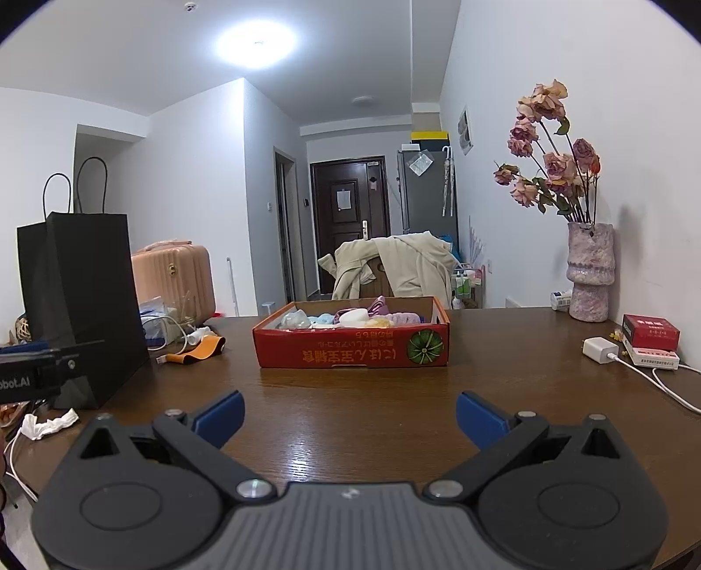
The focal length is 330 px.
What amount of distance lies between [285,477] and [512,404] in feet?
0.928

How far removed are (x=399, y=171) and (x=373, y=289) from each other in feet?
6.957

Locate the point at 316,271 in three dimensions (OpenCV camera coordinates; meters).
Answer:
(-0.557, -0.707, 5.021)

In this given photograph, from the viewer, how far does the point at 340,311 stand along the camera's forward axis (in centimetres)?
70.5

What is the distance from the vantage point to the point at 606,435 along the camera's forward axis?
0.064 m

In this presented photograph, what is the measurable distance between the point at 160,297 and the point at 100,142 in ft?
13.570

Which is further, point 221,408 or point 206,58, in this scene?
point 206,58

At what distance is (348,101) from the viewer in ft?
11.298

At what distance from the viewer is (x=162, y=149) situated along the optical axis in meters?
2.768

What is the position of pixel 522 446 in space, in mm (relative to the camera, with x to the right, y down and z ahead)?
(42, 32, 69)

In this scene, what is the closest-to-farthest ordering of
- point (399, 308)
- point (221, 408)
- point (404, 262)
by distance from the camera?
point (221, 408), point (399, 308), point (404, 262)

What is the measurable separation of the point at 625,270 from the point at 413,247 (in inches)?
34.48

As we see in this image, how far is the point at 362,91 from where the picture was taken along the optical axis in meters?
3.162

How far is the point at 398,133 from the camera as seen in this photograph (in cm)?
430.7

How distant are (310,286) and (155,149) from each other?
2919mm

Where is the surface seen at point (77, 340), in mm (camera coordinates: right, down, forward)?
(-427, 37, 371)

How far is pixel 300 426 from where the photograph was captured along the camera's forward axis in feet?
1.222

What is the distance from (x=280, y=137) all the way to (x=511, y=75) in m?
3.279

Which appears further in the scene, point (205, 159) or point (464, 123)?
point (205, 159)

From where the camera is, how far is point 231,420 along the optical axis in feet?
0.367

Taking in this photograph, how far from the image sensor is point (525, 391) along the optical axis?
395 millimetres

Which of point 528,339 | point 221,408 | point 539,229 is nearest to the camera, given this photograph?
point 221,408

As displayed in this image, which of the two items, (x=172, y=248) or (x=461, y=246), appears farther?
(x=461, y=246)
